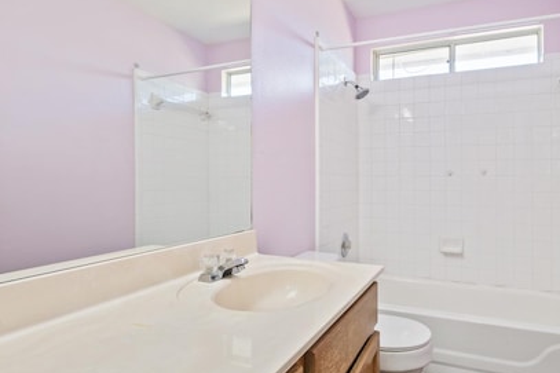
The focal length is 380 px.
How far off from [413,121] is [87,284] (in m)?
2.65

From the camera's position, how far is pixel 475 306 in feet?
8.60

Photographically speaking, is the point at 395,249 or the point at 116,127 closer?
the point at 116,127

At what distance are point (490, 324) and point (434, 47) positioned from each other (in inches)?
84.6

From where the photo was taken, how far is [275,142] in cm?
186

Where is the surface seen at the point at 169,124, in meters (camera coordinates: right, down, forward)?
(-0.36, -0.20, 1.28)

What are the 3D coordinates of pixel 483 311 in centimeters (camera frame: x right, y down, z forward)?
(147, 91, 260)

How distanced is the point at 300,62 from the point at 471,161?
5.02 ft

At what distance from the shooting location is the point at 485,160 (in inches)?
108

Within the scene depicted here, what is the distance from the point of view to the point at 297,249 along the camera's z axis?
203 cm

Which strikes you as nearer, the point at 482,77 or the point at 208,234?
the point at 208,234

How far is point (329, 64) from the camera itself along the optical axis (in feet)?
8.36

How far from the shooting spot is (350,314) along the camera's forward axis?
3.24 feet

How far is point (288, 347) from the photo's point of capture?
0.67 meters

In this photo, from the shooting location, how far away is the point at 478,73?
2.79m

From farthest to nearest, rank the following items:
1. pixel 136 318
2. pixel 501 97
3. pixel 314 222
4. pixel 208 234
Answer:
1. pixel 501 97
2. pixel 314 222
3. pixel 208 234
4. pixel 136 318

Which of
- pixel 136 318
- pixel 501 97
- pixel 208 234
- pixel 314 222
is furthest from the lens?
pixel 501 97

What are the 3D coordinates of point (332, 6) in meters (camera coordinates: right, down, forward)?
(0.37, -1.22, 2.71)

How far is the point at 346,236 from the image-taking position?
269 centimetres

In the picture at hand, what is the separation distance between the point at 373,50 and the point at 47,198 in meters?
2.89

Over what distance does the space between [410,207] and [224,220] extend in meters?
1.91

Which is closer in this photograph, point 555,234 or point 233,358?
point 233,358

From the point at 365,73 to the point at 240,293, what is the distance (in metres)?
2.51
